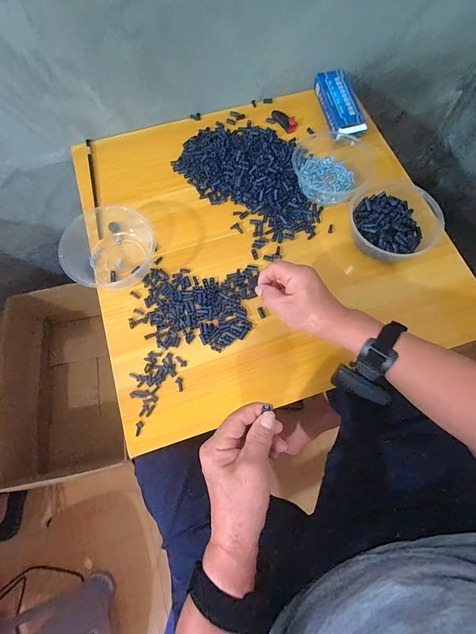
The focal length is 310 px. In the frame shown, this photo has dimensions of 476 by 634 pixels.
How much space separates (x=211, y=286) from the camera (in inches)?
20.03

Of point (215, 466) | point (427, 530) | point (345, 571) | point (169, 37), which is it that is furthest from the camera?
point (169, 37)

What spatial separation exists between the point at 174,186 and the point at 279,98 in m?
0.328

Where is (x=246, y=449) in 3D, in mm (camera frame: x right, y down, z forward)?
(8, 127, 300)

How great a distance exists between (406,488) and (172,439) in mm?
330

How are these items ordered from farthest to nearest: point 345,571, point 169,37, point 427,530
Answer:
point 169,37, point 427,530, point 345,571

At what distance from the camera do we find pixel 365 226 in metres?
0.490

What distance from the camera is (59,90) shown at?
0.534m

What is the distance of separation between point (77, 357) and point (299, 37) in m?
0.981

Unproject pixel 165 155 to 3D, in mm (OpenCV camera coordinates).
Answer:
(-138, -306, 595)

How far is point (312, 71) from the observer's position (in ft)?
2.182

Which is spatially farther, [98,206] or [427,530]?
[98,206]

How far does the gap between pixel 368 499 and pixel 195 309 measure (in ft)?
1.235

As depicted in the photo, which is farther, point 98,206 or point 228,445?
point 98,206

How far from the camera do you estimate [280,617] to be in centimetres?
33.2

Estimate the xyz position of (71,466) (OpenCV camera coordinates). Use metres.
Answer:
(-0.492, 0.442, 0.929)

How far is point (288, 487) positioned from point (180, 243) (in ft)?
2.301

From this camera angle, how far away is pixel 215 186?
0.568m

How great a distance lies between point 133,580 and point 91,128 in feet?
3.508

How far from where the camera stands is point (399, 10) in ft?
1.972

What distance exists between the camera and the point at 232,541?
0.270m

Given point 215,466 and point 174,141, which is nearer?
point 215,466

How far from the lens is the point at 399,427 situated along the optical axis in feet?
1.485
